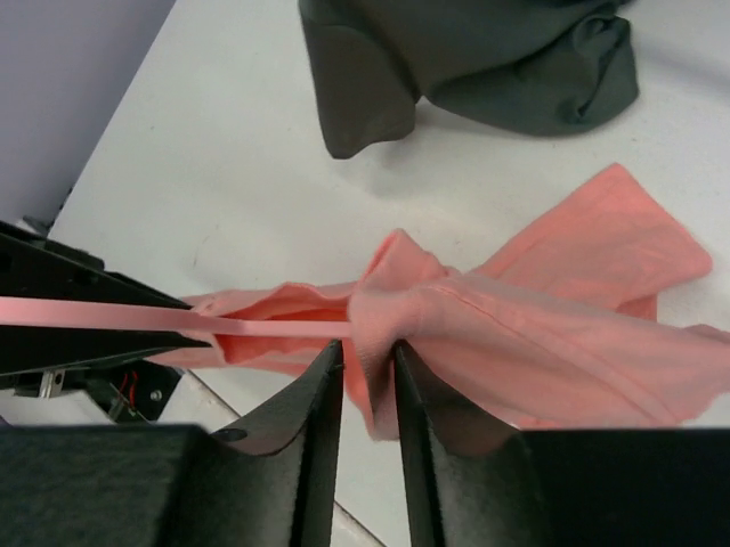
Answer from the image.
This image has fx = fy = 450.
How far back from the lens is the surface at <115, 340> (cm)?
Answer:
20.0 cm
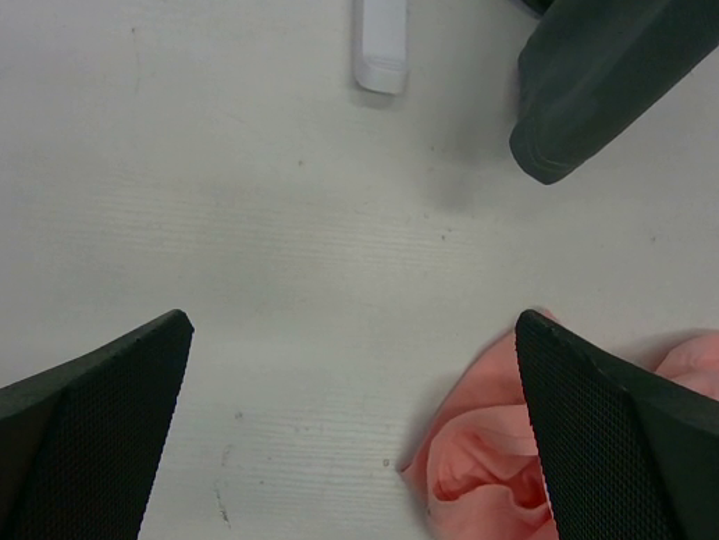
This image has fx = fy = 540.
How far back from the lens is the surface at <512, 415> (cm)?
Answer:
31.4 cm
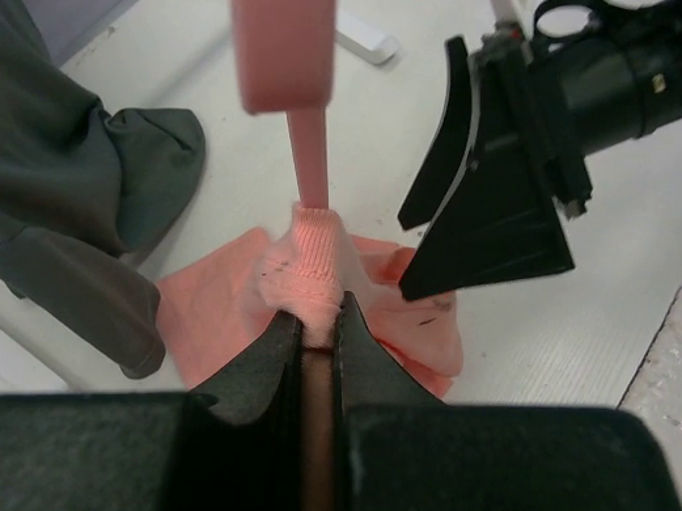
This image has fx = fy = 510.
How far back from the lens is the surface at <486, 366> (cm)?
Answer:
45.7 cm
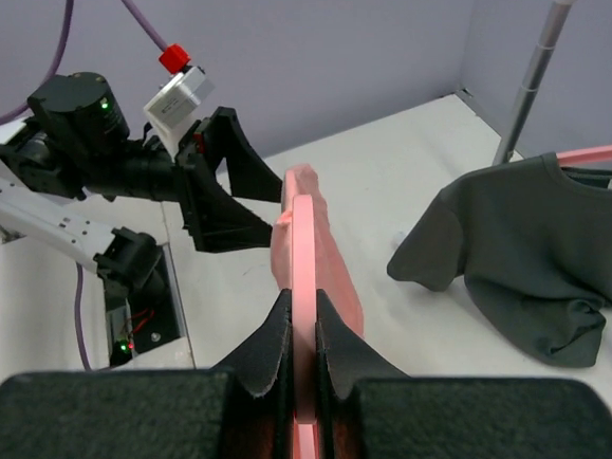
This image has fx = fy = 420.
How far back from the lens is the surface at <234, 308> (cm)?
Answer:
68.5 cm
